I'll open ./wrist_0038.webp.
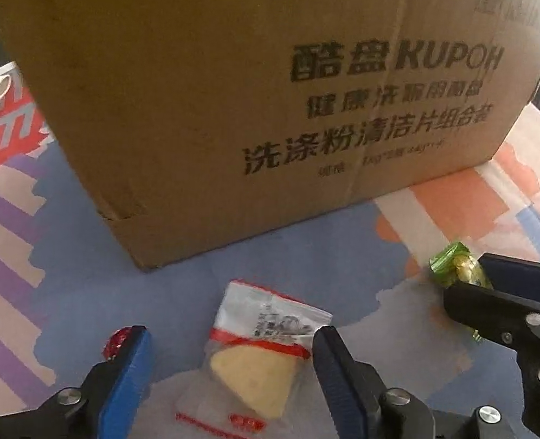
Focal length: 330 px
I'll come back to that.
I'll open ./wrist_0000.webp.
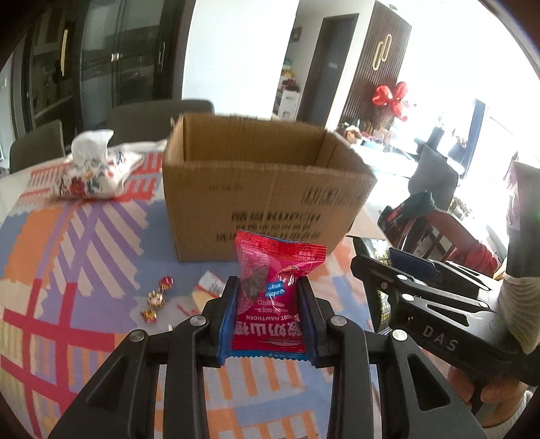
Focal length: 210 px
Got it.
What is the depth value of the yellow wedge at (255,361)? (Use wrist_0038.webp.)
Maybe 4.4 in.
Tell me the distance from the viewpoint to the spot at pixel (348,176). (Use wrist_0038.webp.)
It's 5.5 in away.
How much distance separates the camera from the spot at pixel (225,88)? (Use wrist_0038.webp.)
It's 3.2 in away.
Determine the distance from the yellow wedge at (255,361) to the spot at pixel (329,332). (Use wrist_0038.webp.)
It comes to 1.1 in.
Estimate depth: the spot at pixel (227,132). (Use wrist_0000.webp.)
It's 10.7 in away.
